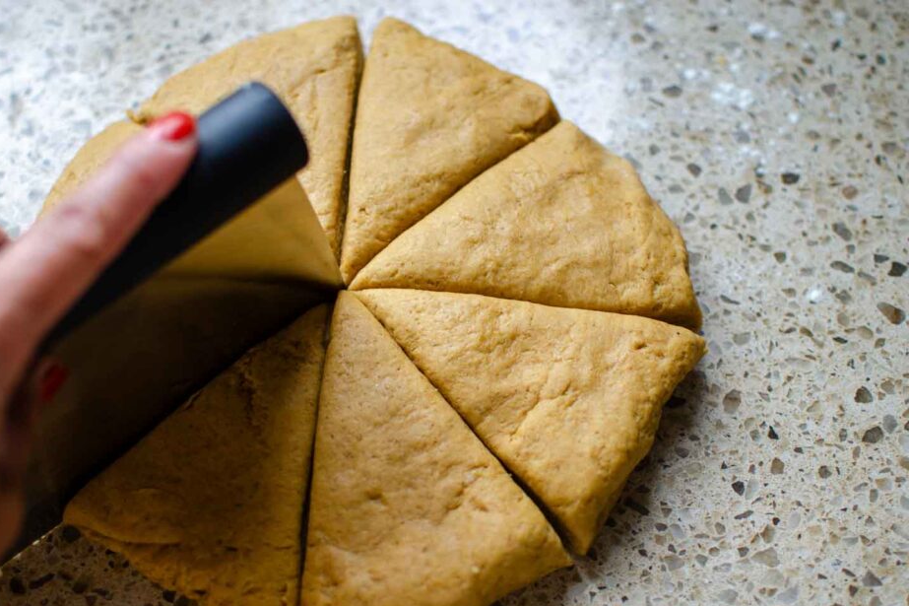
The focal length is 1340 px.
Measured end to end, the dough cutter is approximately 15.4cm.
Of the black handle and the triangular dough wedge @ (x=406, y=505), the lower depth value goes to the black handle.
